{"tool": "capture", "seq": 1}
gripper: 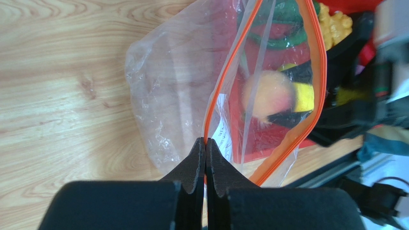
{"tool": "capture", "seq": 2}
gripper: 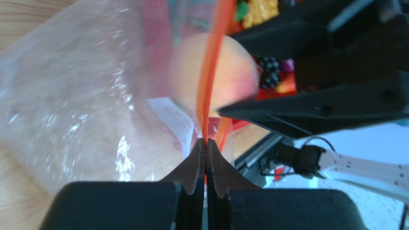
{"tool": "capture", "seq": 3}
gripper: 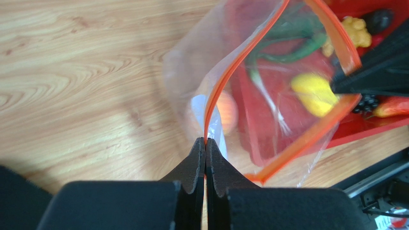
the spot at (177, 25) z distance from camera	15.1 inches
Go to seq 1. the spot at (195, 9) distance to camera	12.6 inches
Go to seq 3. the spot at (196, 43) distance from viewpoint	14.9 inches
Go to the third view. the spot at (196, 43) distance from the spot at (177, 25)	2.1 inches
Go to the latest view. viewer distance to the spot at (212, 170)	3.4 inches
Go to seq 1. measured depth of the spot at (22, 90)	9.5 inches
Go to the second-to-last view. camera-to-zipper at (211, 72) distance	6.0 inches
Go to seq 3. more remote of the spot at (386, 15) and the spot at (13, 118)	the spot at (386, 15)
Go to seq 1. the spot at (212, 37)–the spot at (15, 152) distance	12.1 inches
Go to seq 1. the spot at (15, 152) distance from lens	9.7 inches
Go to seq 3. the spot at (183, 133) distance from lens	15.2 inches
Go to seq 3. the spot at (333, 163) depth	18.9 inches
